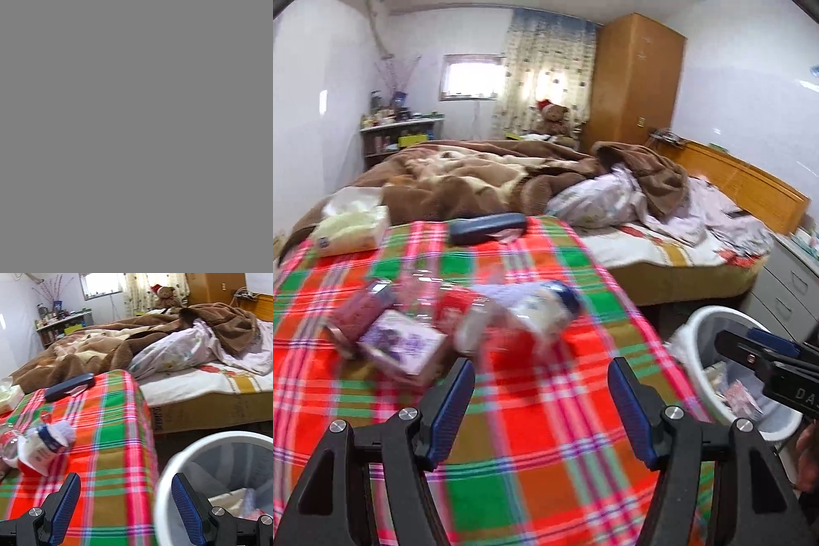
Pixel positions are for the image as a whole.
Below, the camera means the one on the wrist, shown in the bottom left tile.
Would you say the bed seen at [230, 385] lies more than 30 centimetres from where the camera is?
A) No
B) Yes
B
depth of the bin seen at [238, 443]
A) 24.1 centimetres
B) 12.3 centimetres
A
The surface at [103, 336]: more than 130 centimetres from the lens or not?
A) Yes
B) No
B
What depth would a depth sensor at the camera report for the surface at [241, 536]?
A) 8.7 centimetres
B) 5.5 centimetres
B
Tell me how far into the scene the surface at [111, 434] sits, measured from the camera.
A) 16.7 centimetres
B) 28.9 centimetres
B
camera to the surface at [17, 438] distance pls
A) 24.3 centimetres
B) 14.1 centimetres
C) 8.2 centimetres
A
